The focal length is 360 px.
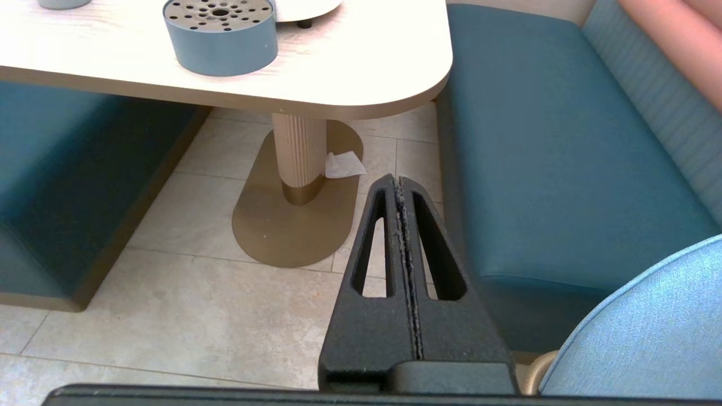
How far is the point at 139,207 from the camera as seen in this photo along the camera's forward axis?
1052 millimetres

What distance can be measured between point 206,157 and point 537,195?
108.7cm

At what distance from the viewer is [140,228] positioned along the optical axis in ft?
3.563

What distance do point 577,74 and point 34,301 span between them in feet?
5.142

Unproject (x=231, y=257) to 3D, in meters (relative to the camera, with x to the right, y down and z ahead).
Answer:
(-0.386, 0.155, 1.051)

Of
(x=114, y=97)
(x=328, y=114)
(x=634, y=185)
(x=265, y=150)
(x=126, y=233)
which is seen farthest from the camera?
(x=265, y=150)

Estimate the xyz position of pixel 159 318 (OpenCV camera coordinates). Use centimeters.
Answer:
(-52.9, 29.6, 92.9)

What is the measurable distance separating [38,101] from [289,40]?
72.6 centimetres

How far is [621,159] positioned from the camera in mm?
800

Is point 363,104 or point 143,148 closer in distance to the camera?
point 363,104

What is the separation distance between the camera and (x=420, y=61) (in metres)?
0.457

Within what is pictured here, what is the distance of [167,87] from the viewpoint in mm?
390

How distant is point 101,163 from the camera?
0.867 meters

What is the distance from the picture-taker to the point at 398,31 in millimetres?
497

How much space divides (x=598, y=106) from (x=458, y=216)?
0.502m

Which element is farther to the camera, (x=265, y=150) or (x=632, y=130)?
(x=265, y=150)

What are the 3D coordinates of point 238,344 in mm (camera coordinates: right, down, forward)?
(-316, 350, 904)

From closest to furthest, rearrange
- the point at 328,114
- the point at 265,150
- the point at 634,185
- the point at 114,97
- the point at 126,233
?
the point at 328,114 < the point at 634,185 < the point at 114,97 < the point at 126,233 < the point at 265,150

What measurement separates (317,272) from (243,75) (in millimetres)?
718

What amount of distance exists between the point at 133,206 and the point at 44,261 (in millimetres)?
289

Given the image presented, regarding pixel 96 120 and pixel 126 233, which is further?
pixel 126 233

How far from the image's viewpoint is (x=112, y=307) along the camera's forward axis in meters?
0.938

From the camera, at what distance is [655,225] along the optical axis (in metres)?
0.683
